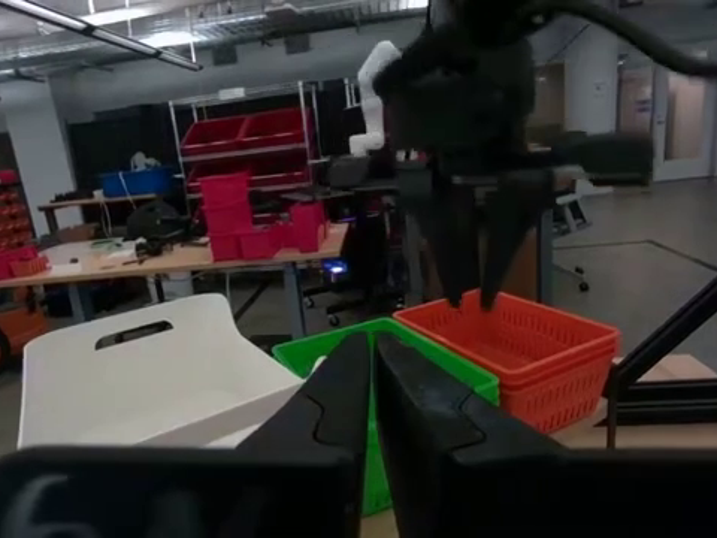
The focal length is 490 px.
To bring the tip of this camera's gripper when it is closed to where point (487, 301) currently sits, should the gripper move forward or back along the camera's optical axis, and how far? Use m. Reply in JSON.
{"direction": "forward", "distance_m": 0.190}

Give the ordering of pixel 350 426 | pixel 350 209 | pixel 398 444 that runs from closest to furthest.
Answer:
pixel 350 426 < pixel 398 444 < pixel 350 209

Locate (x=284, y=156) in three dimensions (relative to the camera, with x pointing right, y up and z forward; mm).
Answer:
(-557, 842, 3602)

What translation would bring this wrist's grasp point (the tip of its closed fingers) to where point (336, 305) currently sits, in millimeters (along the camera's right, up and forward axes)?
(-166, -246, 3402)

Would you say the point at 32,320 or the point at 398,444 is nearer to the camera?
the point at 398,444

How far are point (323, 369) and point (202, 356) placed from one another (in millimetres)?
323

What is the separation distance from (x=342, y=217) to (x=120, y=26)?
3235 millimetres

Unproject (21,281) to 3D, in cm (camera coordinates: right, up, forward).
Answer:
(-160.4, -6.1, 220.4)

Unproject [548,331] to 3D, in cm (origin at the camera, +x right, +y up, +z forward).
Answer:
(16.1, -5.3, 41.8)

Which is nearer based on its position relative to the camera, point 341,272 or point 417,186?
point 417,186

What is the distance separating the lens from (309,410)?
0.07 meters

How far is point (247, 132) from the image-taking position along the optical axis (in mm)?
3642

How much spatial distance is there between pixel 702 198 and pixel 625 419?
600.8 cm

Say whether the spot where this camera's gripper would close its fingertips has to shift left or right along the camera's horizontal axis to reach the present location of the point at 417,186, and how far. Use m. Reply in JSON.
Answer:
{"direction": "right", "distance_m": 0.031}

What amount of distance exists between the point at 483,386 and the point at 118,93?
18.087ft

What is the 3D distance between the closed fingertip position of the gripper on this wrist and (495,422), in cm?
4.5

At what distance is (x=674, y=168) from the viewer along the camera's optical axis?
17.971ft

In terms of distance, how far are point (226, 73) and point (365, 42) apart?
1.43m

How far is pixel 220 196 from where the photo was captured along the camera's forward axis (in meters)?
2.09

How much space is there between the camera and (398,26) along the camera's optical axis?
4838 mm

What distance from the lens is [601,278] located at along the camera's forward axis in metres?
3.57

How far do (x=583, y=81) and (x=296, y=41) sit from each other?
289.9 centimetres

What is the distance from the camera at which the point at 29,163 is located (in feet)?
15.55

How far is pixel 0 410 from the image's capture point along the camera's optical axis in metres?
2.56

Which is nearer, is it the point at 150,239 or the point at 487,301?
the point at 487,301

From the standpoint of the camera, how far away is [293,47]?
4.83m

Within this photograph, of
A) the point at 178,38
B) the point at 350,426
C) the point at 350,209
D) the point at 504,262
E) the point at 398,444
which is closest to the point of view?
the point at 350,426
